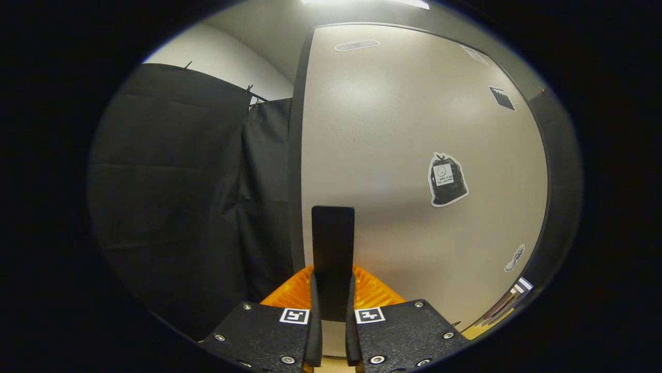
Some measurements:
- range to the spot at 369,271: 146 mm
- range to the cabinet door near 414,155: 134 mm
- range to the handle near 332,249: 118 mm
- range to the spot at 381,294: 87 mm
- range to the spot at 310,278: 114 mm
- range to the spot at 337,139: 150 mm
